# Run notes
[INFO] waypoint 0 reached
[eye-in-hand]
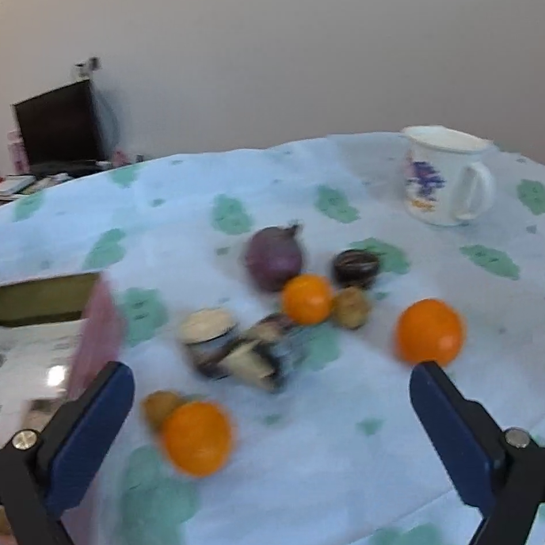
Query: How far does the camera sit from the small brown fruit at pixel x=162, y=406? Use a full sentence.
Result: The small brown fruit at pixel x=162, y=406 has a depth from the camera of 0.173 metres.
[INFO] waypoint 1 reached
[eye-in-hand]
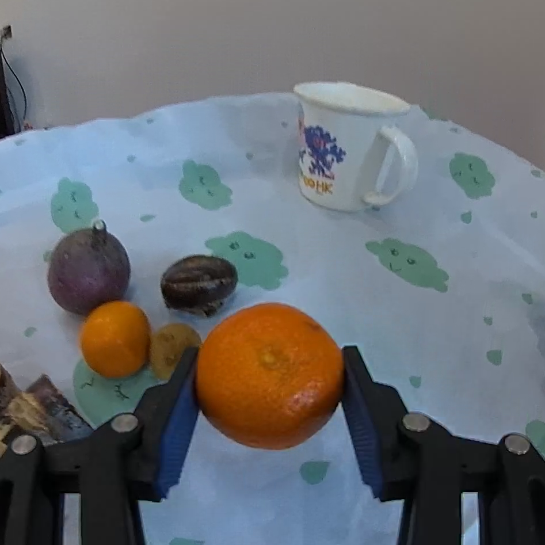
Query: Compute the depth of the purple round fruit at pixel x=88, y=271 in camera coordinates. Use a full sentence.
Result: The photo places the purple round fruit at pixel x=88, y=271 at a depth of 0.166 metres.
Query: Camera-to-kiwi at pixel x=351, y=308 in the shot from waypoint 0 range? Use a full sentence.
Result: The kiwi at pixel x=351, y=308 in the shot from waypoint 0 lies at roughly 0.234 metres from the camera.
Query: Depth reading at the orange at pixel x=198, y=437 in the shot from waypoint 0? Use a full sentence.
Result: The estimated depth of the orange at pixel x=198, y=437 in the shot from waypoint 0 from the camera is 0.149 metres.
